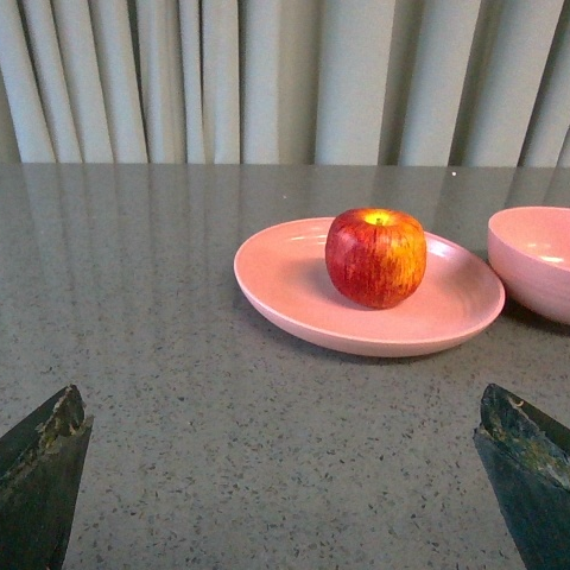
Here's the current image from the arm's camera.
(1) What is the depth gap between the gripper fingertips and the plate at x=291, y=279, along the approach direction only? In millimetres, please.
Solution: 258 mm
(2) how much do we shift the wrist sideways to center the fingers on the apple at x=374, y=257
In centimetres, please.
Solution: right: 8.6 cm
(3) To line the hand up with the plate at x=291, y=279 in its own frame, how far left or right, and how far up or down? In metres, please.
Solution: right: 0.040 m / down: 0.113 m
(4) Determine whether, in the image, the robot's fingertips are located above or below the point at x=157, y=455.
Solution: above
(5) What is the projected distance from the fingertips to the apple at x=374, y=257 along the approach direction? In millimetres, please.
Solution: 204 mm
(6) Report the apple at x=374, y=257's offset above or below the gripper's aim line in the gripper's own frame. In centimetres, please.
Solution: down: 6.7 cm
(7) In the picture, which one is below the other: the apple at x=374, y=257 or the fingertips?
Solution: the fingertips
